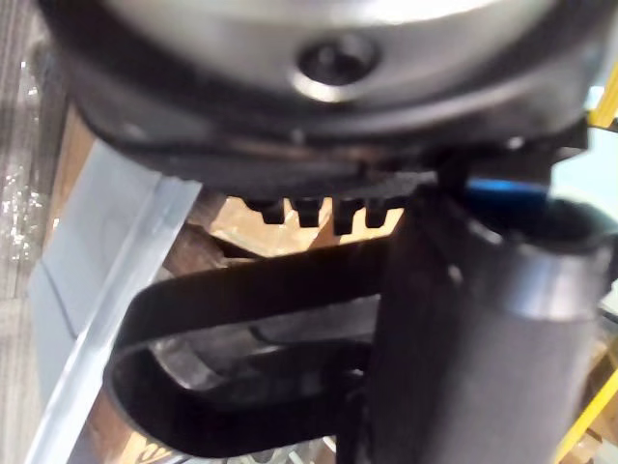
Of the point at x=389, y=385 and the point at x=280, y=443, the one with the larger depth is the point at x=280, y=443.
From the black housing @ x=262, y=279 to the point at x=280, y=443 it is 12.8 cm.
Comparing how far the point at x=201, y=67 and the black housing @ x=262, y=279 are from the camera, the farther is the black housing @ x=262, y=279.
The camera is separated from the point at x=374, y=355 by 7.5 cm.
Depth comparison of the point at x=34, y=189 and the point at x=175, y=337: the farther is the point at x=34, y=189.
